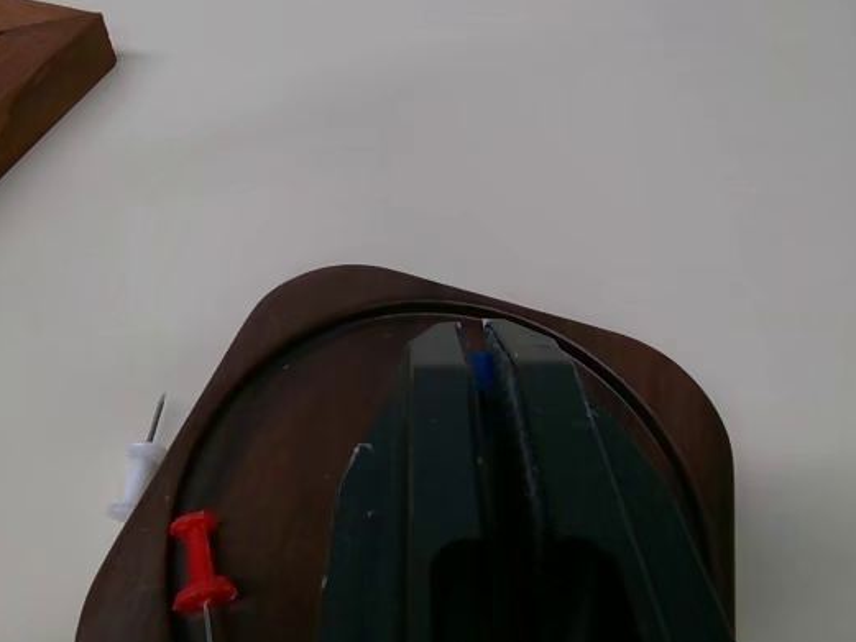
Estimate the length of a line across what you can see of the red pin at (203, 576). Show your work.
Real size ≈ 1.6 cm
Opposite edges: (201, 511), (205, 613)
Apparent size = √((205 - 201)² + (613 - 511)²) = 102 px
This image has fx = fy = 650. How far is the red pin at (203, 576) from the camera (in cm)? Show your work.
Depth = focal length · real size / apparent size = 650 · 1.6 / 102 = 10.2 cm
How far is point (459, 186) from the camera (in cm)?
17.6
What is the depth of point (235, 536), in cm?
11.2
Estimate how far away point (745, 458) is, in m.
0.127
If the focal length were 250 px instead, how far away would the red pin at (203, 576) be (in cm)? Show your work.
Depth = focal length · real size / apparent size = 250 · 1.6 / 102 = 3.9 cm
